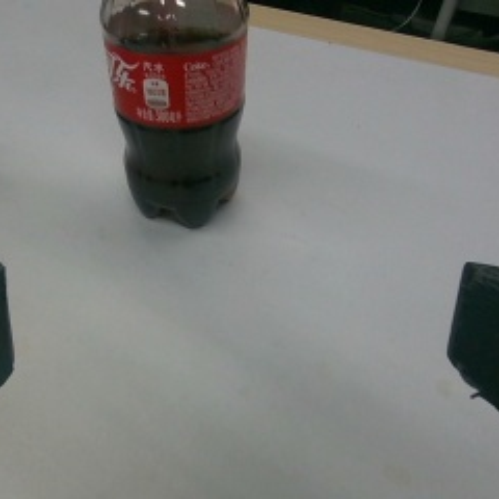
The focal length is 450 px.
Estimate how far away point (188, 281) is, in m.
0.222
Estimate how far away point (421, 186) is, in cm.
25.7
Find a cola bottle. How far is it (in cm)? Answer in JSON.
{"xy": [173, 38], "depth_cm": 17.1}
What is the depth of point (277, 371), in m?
0.187
